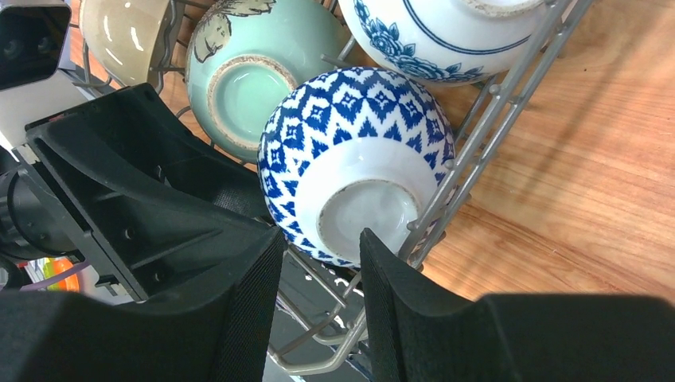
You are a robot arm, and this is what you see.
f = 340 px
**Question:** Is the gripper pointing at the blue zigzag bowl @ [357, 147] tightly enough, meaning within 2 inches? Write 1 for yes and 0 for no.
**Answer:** 1

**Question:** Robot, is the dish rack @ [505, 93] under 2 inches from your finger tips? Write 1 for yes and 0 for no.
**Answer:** 0

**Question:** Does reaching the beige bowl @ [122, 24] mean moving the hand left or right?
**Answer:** Left.

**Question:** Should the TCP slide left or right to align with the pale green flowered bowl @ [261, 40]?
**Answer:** Left.

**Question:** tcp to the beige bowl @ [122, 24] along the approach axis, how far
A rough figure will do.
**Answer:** 8 inches.

